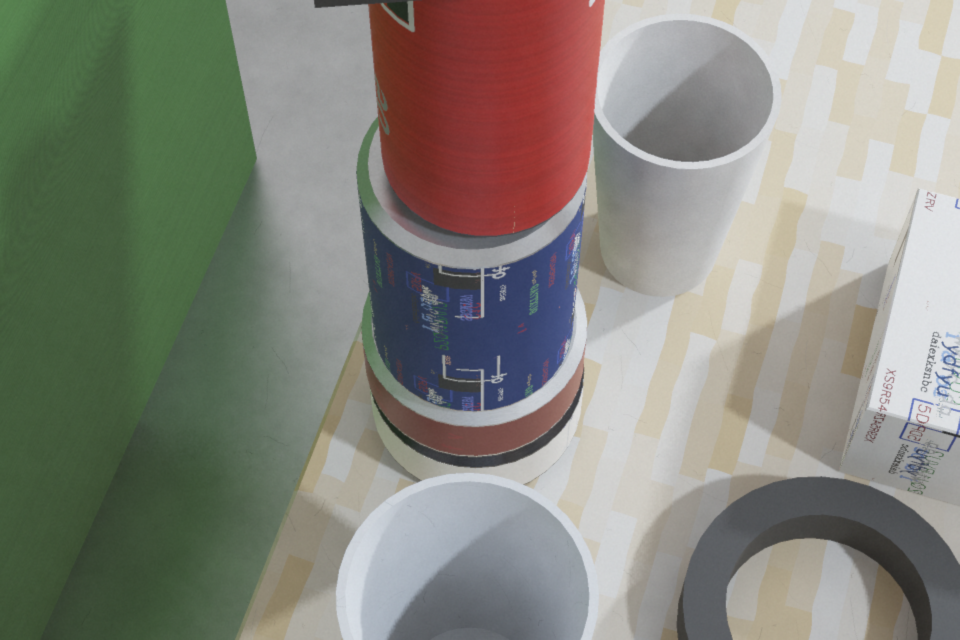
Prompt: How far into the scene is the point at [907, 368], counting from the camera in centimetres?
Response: 65.5

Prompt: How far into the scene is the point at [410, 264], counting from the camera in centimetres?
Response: 54.9

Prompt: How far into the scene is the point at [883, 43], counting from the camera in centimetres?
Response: 80.3

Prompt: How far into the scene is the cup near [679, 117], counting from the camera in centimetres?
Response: 71.3

